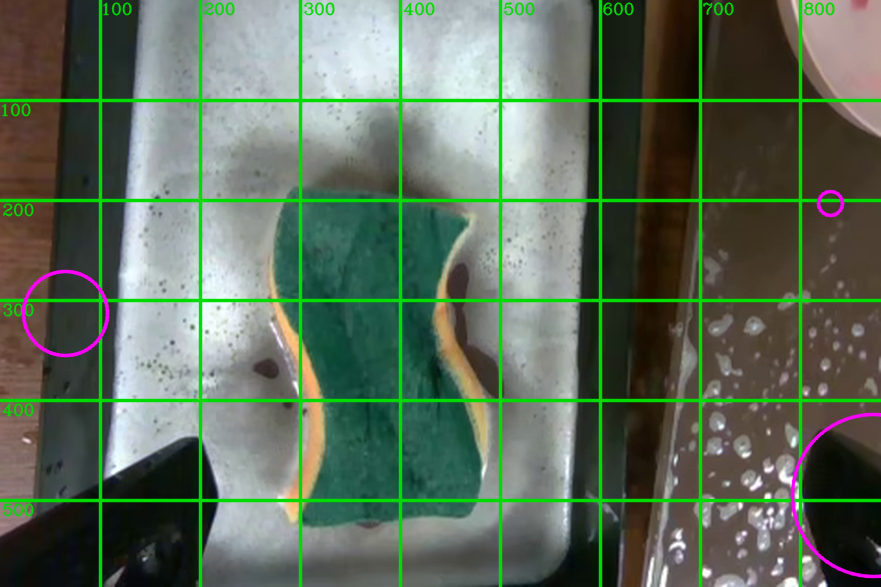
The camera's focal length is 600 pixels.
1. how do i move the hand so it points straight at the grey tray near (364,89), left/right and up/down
left by 2.3 inches; up by 1.1 inches
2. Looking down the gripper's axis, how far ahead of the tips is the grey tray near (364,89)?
about 6.7 inches
